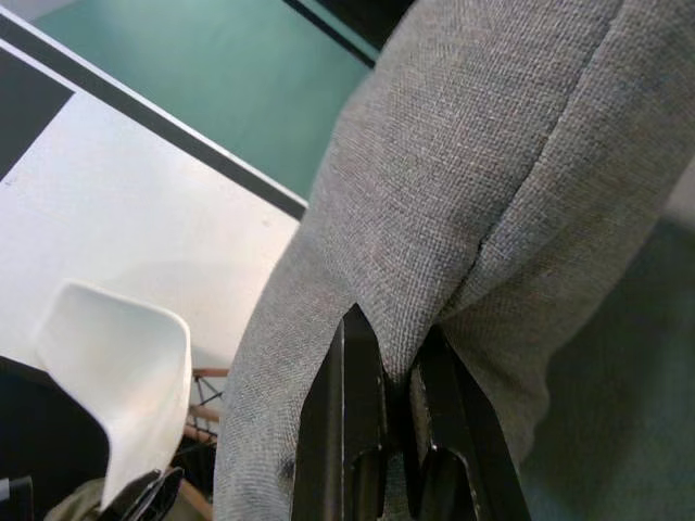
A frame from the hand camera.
Operator: am i right that the spot at column 418, row 257 is further from camera than the spot at column 512, row 366
Robot: no
Operator: Measured from the camera, is the spot at column 533, row 418 farther than the spot at column 509, row 154?
Robot: yes
Operator: depth of the spot at column 509, row 112
A rough figure will do.
Robot: 75 mm
